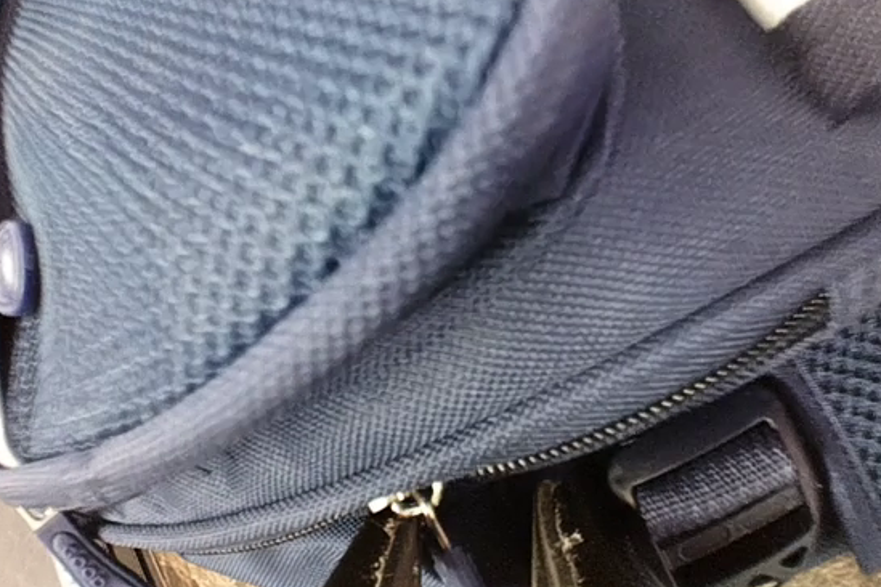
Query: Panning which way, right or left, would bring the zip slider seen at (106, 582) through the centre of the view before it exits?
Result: left
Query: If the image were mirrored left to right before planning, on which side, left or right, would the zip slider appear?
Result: right
